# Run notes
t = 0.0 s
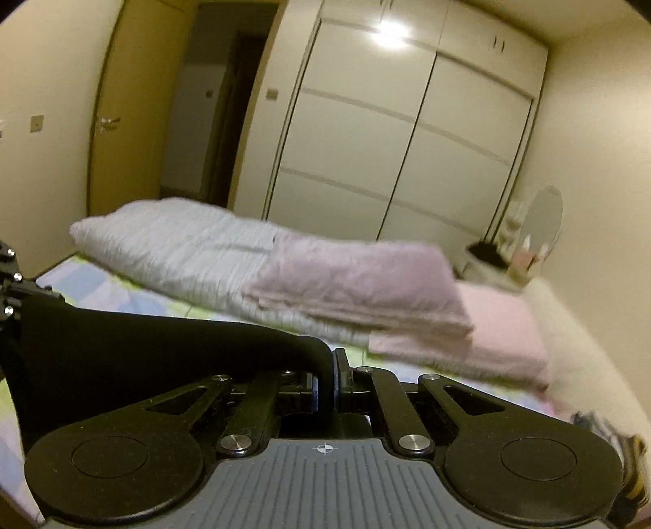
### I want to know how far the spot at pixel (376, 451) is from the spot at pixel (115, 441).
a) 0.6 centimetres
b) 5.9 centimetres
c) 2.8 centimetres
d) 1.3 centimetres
b) 5.9 centimetres

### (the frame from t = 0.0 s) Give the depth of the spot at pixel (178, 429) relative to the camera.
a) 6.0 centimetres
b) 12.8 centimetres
a) 6.0 centimetres

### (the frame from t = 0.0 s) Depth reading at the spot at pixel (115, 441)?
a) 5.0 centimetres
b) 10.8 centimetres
a) 5.0 centimetres

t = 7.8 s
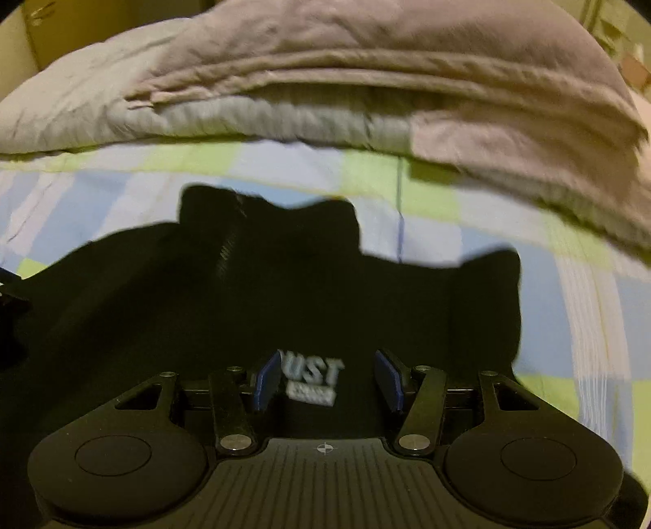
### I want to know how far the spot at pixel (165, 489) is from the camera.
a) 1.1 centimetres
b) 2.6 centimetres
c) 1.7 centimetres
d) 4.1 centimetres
d) 4.1 centimetres

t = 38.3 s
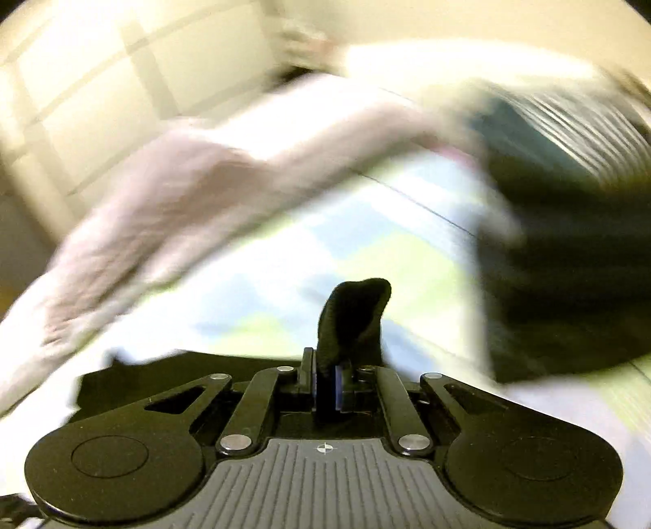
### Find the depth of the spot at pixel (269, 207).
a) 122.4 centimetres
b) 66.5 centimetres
b) 66.5 centimetres

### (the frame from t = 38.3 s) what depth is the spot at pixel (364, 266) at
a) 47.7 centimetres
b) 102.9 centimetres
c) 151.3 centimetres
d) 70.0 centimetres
a) 47.7 centimetres

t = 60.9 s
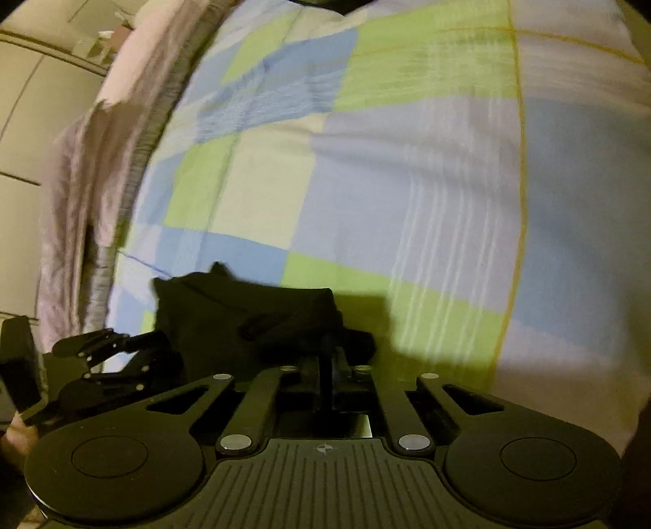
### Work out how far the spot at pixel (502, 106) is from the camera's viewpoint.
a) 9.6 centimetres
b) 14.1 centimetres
b) 14.1 centimetres

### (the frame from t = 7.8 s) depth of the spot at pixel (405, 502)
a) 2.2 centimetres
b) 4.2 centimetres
b) 4.2 centimetres

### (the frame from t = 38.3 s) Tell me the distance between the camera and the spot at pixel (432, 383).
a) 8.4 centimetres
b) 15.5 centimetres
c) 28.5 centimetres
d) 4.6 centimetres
a) 8.4 centimetres

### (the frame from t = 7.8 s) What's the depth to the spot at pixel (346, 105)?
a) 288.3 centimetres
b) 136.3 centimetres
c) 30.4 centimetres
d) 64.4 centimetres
c) 30.4 centimetres

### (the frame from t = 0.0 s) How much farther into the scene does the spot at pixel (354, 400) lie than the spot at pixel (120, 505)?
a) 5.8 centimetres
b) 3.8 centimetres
a) 5.8 centimetres

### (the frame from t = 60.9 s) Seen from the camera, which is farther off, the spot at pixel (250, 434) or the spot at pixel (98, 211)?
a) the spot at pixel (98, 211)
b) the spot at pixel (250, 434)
a) the spot at pixel (98, 211)

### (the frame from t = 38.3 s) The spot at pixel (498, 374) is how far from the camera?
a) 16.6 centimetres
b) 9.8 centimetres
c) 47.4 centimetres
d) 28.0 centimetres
d) 28.0 centimetres

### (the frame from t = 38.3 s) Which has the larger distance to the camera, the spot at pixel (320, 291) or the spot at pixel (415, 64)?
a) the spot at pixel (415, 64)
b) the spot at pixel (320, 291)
a) the spot at pixel (415, 64)

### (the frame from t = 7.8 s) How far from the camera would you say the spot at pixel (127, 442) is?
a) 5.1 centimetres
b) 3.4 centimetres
a) 5.1 centimetres

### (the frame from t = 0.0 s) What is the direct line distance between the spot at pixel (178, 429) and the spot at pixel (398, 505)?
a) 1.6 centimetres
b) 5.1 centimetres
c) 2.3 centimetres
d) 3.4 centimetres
b) 5.1 centimetres

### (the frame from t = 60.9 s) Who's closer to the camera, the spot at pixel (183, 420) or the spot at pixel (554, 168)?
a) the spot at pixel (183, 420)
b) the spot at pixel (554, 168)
a) the spot at pixel (183, 420)

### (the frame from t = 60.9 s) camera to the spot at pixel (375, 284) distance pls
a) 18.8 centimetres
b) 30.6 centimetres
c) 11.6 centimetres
a) 18.8 centimetres

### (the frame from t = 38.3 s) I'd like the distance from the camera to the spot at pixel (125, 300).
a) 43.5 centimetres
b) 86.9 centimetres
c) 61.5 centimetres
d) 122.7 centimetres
c) 61.5 centimetres

